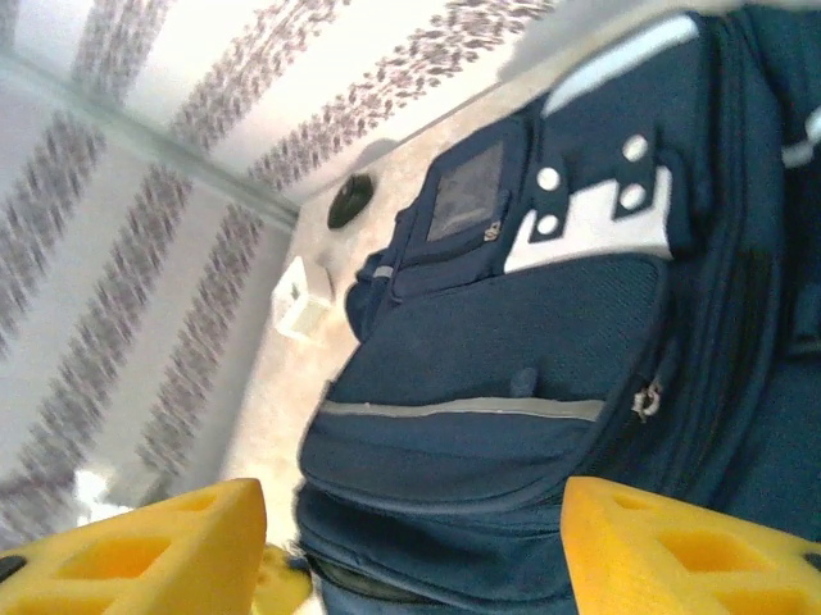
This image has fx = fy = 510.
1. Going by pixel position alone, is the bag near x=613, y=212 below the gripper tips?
no
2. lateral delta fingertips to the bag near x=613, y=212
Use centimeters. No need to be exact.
right by 12
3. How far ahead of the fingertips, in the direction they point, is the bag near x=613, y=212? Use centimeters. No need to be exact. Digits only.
22
